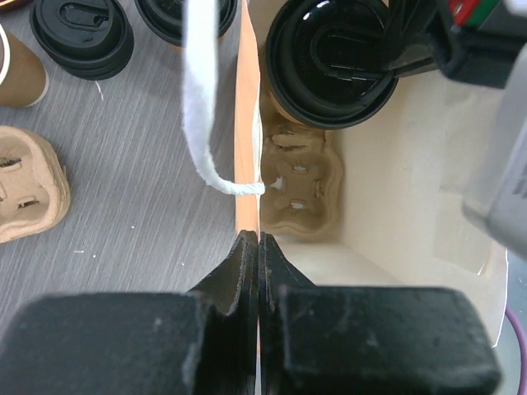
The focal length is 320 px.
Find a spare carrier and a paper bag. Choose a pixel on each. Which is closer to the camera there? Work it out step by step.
Spare carrier: at (29, 186), depth: about 33.7 cm
Paper bag: at (396, 197), depth: about 23.7 cm
Compare the depths: 23.7 < 33.7
Answer: paper bag
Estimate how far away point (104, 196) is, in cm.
36.9
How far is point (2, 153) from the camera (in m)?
0.316
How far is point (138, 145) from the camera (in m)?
0.370
